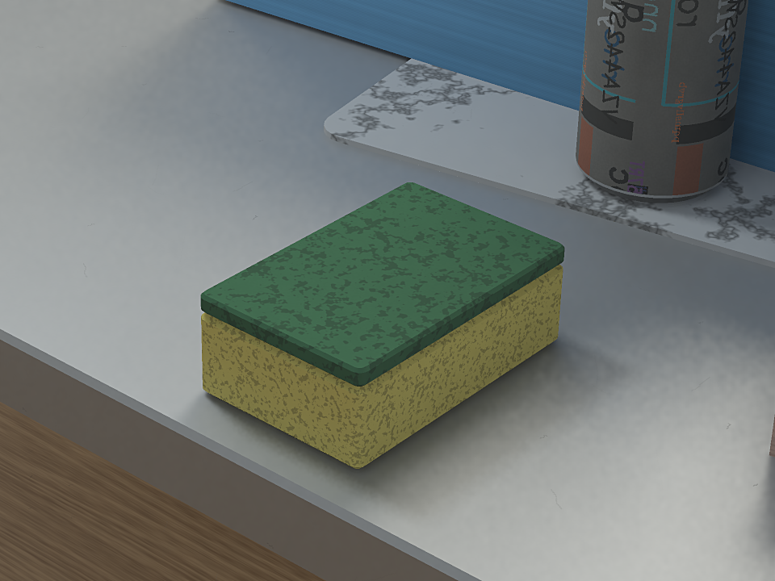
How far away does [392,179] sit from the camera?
752 millimetres

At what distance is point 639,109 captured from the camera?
2.351ft

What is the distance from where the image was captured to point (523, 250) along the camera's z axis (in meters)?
0.642

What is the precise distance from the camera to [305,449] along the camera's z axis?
24.01 inches

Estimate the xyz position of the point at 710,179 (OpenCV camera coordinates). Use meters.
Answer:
(0.110, -0.038, 0.735)

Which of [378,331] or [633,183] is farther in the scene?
[633,183]

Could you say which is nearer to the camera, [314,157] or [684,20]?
[684,20]

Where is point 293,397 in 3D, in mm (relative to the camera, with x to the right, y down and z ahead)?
(-26, 30, 605)

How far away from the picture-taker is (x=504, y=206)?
2.419 ft

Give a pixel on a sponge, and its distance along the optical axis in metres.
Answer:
(380, 321), 0.605 metres

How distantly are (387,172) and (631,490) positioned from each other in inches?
7.80

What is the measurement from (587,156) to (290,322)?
17.6 centimetres

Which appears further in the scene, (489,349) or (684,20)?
(684,20)

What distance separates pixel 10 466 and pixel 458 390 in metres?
1.166

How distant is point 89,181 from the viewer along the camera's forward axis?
745 mm

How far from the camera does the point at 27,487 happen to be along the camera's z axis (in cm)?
171.5

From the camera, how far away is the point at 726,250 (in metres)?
0.712

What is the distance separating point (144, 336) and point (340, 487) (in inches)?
3.84
